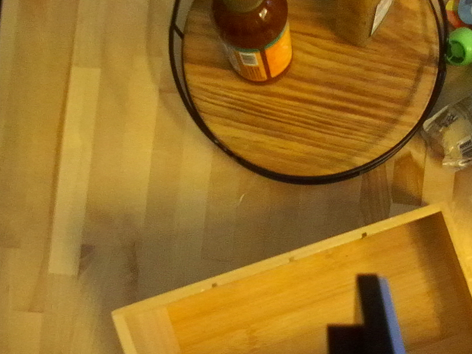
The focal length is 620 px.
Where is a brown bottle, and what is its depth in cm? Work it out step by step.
Location: (250, 2)
Edges: (214, 20), (287, 12)
Span in the image = √((287 − 214)² + (20 − 12)²) = 73 px
True span ≈ 5.2 cm
Depth = focal length × true span / span in the image = 620 × 5.2 / 73 = 44.2 cm
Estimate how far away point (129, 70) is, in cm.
58.0
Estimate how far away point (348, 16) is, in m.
0.500
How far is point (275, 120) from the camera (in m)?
0.552
